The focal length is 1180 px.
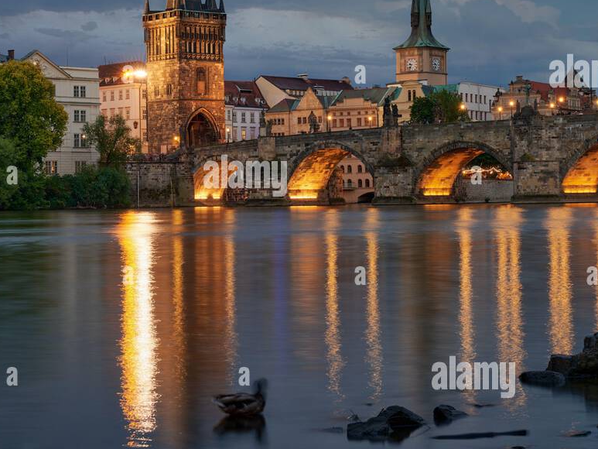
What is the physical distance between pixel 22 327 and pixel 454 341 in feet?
22.1

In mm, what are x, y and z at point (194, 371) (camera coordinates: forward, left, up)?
(13626, 1211, -1709)

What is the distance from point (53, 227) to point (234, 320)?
136 ft

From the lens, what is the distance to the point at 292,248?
3982 cm

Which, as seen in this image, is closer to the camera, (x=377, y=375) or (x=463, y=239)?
(x=377, y=375)

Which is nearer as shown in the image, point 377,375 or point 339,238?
point 377,375

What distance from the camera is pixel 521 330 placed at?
673 inches

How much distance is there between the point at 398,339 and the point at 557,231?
32.9m

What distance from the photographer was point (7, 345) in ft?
52.5

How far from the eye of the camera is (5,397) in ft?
39.6

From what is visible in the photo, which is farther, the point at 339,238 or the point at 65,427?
the point at 339,238

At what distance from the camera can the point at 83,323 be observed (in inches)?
723

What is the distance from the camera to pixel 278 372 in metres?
13.6

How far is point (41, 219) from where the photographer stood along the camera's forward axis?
2792 inches

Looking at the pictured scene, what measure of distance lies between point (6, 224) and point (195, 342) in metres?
47.2

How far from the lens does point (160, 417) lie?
1097 cm

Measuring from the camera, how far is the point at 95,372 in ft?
44.6

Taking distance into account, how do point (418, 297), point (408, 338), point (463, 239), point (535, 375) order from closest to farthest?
point (535, 375), point (408, 338), point (418, 297), point (463, 239)

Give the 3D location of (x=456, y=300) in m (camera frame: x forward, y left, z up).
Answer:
(21.56, -2.85, -1.38)

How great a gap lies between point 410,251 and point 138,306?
1682 centimetres

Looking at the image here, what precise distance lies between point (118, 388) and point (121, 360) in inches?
77.9

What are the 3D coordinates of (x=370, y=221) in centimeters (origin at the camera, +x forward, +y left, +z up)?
(6713, -408, 20)

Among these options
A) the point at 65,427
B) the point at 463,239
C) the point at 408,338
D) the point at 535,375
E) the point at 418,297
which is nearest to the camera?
the point at 65,427
